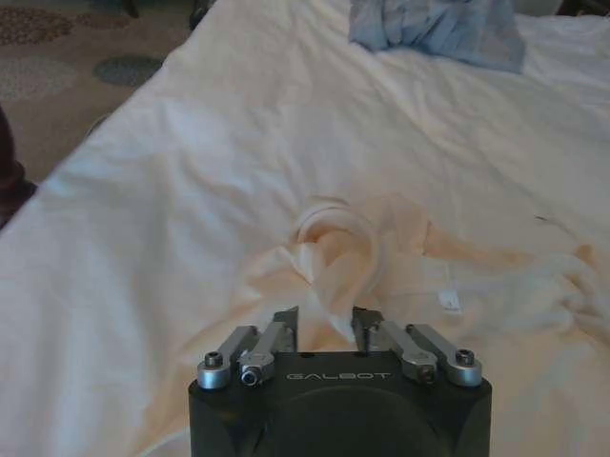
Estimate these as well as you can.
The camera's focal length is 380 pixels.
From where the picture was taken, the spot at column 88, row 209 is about 34.5cm away.
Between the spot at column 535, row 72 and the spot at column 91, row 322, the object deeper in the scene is the spot at column 535, row 72.
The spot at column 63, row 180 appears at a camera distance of 38.0cm.
